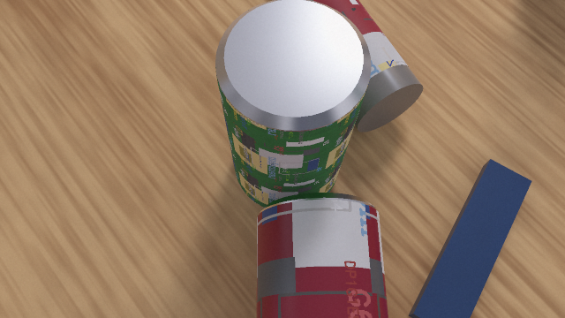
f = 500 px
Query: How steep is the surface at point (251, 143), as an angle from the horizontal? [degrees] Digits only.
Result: 90
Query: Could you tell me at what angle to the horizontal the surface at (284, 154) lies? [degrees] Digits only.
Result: 90
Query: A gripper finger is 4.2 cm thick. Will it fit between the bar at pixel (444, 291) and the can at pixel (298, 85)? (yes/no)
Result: yes
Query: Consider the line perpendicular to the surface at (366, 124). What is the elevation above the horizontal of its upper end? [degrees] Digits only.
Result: 0
